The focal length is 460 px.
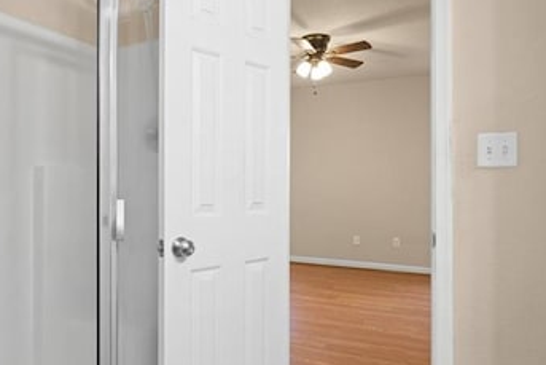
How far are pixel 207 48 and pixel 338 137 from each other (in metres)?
5.00

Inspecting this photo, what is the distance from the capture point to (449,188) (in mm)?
1728

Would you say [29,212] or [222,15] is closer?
[29,212]

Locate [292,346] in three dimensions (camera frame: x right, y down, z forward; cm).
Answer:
(12, 116, 322)

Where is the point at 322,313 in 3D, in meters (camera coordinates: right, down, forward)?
(0.42, 1.16, 4.08)

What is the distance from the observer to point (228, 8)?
172 cm

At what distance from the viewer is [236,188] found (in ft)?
5.70

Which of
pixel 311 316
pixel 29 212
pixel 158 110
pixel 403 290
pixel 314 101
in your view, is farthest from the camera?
pixel 314 101

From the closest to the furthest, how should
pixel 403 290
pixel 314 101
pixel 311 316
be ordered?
pixel 311 316 < pixel 403 290 < pixel 314 101

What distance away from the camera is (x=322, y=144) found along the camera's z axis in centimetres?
659

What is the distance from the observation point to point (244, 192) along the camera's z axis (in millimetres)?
1770

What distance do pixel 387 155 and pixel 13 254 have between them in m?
5.39

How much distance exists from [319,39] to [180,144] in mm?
2671

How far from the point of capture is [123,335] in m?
1.59

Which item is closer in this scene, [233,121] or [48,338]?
[48,338]

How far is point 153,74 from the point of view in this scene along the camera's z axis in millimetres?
1743

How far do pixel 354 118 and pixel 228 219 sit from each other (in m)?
4.98

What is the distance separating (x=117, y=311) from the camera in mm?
1555

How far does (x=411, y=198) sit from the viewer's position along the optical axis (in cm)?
607

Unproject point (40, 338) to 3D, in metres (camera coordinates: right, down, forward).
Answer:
(-0.75, 0.50, 1.41)

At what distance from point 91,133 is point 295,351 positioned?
7.37 feet

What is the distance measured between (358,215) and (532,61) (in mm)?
4809

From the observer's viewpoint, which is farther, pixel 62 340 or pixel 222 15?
pixel 222 15
